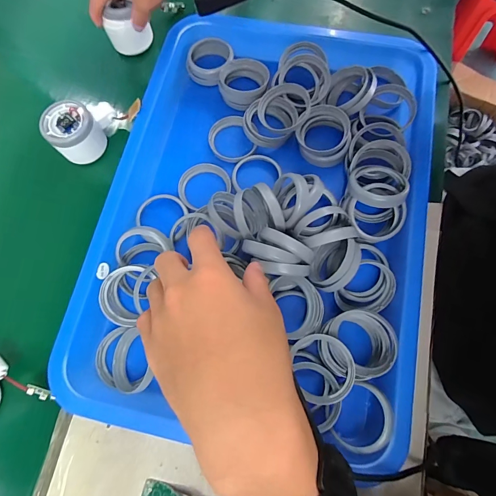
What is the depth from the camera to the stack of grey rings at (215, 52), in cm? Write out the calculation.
Edges: (209, 37), (210, 86)
Actual size across the line of sight ≈ 6.3 cm
Apparent size = √((210 - 209)² + (86 - 37)²) = 49 px
Focal length ≈ 330 px
Distance from the camera = focal length × actual size / apparent size = 330 × 6.3 / 49 = 42.4 cm
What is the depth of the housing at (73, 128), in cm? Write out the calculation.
Edges: (48, 106), (100, 158)
Actual size across the line of sight ≈ 9.1 cm
Apparent size = √((100 - 48)² + (158 - 106)²) = 74 px
Distance from the camera = focal length × actual size / apparent size = 330 × 9.1 / 74 = 40.6 cm
